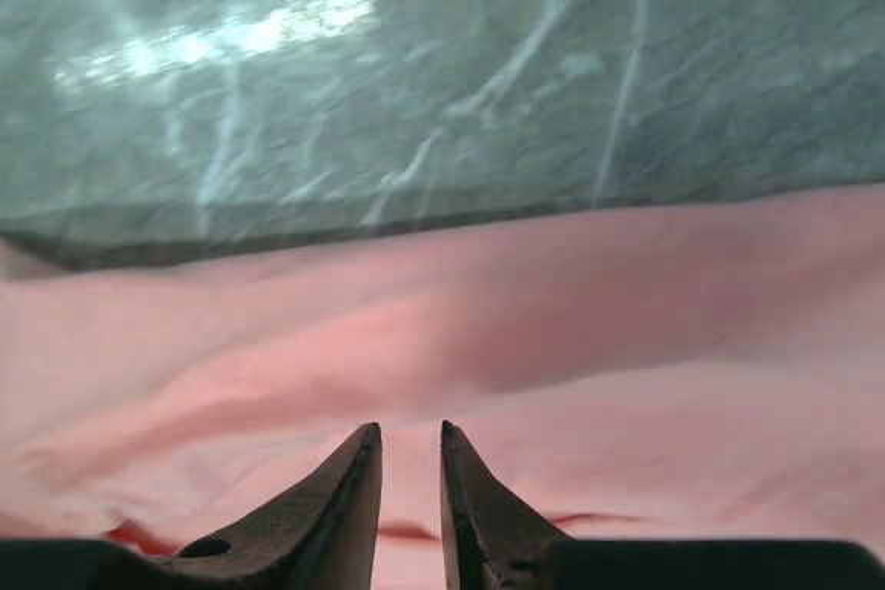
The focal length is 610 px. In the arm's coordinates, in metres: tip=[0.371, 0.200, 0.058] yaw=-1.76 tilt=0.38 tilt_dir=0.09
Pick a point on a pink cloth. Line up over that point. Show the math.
Pink cloth: at (675, 372)
Where the gripper would land: (430, 355)
Gap right in the image ≈ 0.075 m
Gap up in the image ≈ -0.002 m
Image right, in the arm's axes = (cos(yaw), sin(yaw)) = (cos(-1.76), sin(-1.76)) = (-0.188, -0.982)
Image up, in the arm's axes = (-sin(yaw), cos(yaw)) = (0.982, -0.188)
Move = gap right × image right + gap up × image up = 0.075 × (-0.188, -0.982) + (-0.002) × (0.982, -0.188) = (-0.016, -0.073) m
New position = tip + move = (0.371, 0.200) + (-0.016, -0.073) = (0.355, 0.127) m
Distance to move = √((-0.016)² + (-0.073)²) = 0.075 m
Lined up to begin with (within 0.02 m)? 0.075 ≥ 0.02, so no
